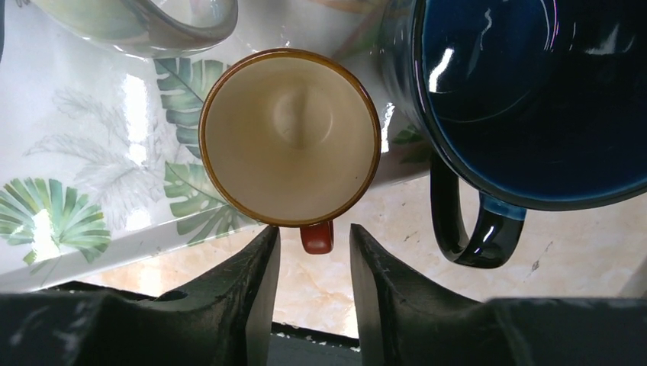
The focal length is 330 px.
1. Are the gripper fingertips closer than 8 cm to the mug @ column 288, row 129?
yes
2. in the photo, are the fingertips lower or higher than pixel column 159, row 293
The fingertips are higher in the photo.
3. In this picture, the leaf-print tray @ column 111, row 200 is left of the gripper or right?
Left, as far as I can tell.
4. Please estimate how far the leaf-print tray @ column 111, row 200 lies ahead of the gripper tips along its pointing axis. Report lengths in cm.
The leaf-print tray @ column 111, row 200: 3.5 cm.
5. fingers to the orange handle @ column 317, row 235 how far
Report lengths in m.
About 0.016 m straight-line.
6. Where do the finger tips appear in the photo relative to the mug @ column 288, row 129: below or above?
In the photo, the finger tips are below the mug @ column 288, row 129.
